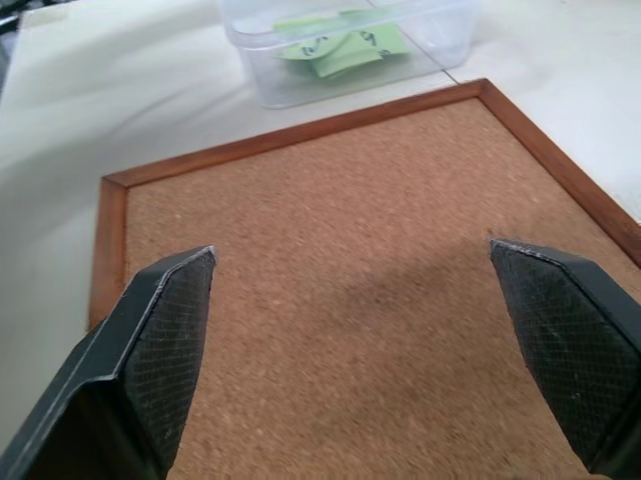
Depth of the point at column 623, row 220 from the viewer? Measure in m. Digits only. 0.214
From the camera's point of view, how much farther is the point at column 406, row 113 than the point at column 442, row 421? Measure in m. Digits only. 0.131
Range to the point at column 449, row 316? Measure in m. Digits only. 0.190
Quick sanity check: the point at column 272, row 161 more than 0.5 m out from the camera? no
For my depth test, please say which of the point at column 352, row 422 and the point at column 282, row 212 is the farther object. point at column 282, row 212
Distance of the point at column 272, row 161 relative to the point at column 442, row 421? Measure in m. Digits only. 0.189
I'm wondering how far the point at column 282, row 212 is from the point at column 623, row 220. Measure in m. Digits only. 0.192
